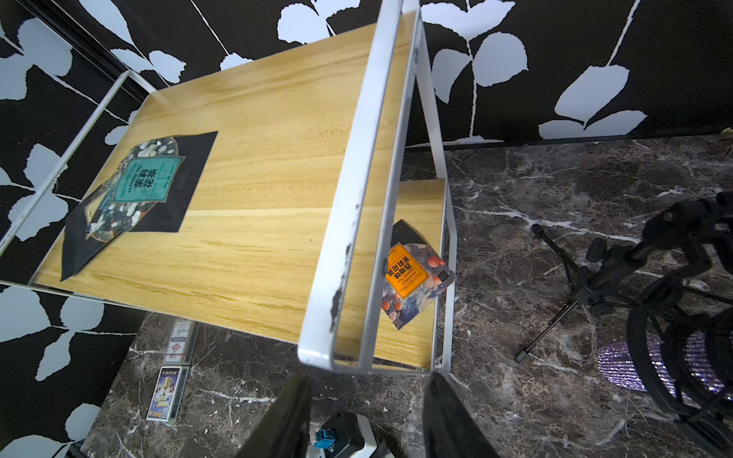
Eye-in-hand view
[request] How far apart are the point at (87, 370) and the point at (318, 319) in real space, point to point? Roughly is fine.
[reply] 32 inches
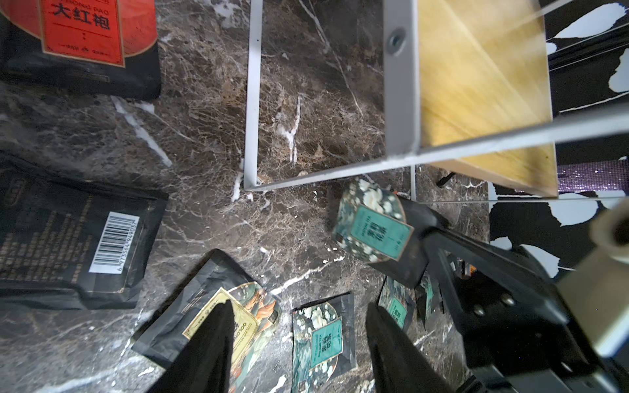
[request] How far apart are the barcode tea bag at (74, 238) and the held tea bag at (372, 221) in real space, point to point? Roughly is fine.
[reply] 8 inches
